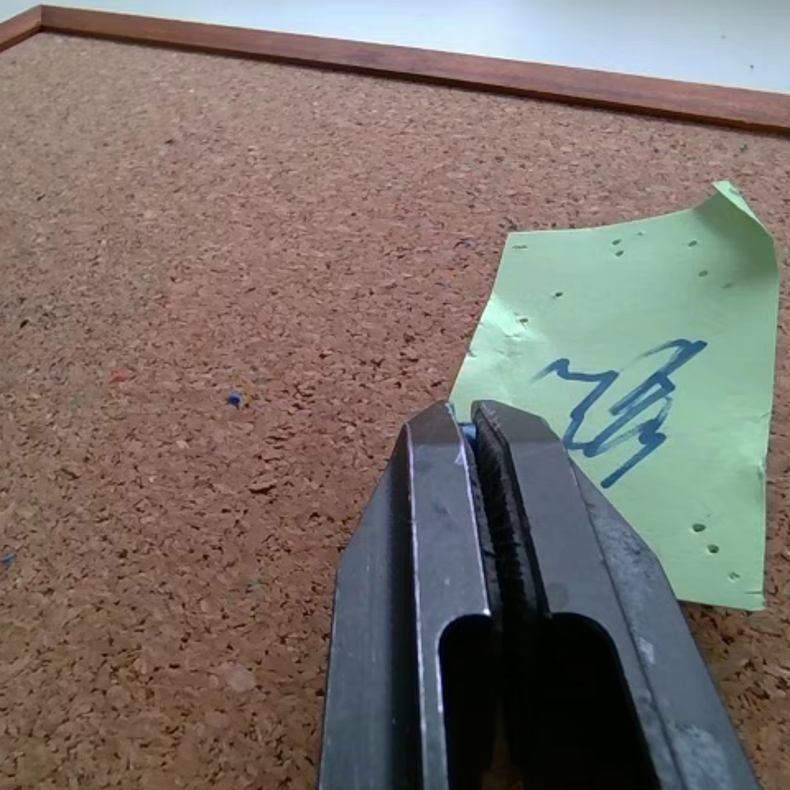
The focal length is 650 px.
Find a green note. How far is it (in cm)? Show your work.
Location: (627, 333)
Edge pixels: (457, 381), (771, 396)
Size in pixels = sqrt((771 - 457)^2 + (396 - 381)^2) = 314 px
Real size ≈ 5.2 cm
Distance from the camera = focal length * real size / size in pixels = 650 * 5.2 / 314 = 10.8 cm
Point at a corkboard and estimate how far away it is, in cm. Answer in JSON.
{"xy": [116, 237], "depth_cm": 16.2}
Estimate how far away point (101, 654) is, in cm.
9.2
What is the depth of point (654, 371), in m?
0.113
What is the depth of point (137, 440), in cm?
11.8
